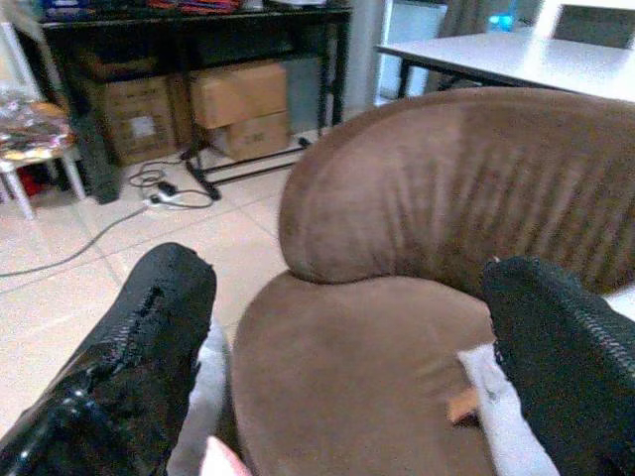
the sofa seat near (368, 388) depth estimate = 584 millimeters
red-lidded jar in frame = 0
